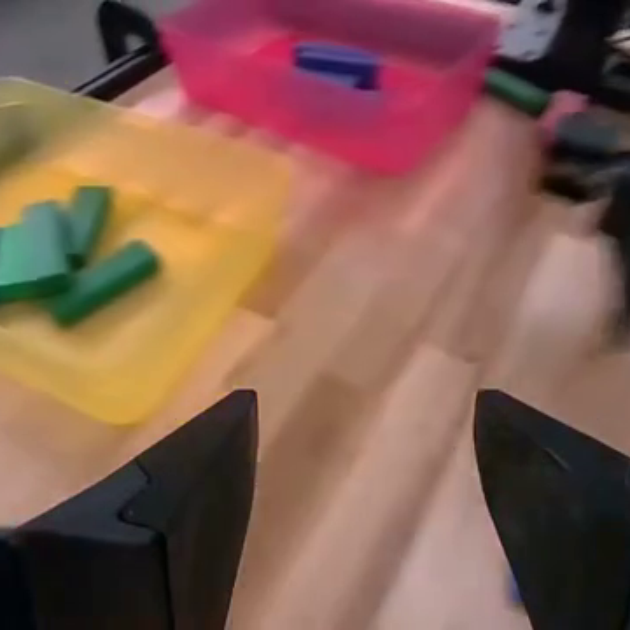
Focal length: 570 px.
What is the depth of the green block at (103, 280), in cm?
35.4
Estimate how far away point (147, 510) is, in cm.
6.2
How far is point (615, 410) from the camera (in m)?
0.314
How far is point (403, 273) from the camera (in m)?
0.384
